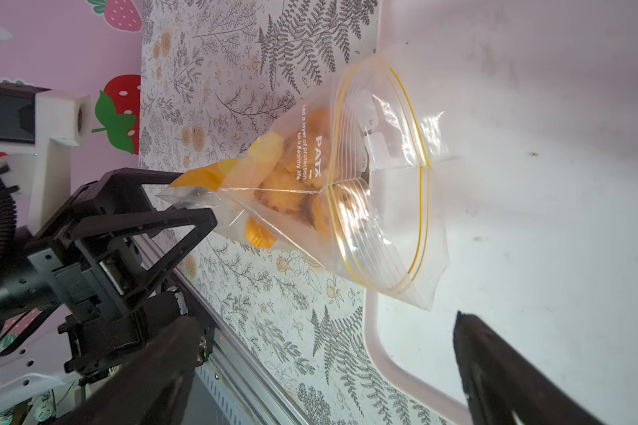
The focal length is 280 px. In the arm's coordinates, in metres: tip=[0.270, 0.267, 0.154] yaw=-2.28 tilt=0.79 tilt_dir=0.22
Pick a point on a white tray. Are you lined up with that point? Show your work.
White tray: at (587, 206)
Spot straight below the gripper: (449, 246)
Offset right in the image ≈ 0.074 m
Offset up in the image ≈ 0.034 m
Image right, in the arm's axes = (cos(yaw), sin(yaw)) = (cos(-2.28), sin(-2.28)) = (-0.651, -0.759)
Image up, in the arm's axes = (-sin(yaw), cos(yaw)) = (0.759, -0.651)
Move = offset right * image right + offset up * image up = 0.074 * (-0.651, -0.759) + 0.034 * (0.759, -0.651) = (-0.022, -0.078) m
New position = tip + move = (0.270, 0.267) + (-0.022, -0.078) = (0.248, 0.189) m
Distance to move = sqrt((-0.022)^2 + (-0.078)^2) = 0.081 m
Lined up (within 0.02 m)? 0.081 >= 0.02, so no
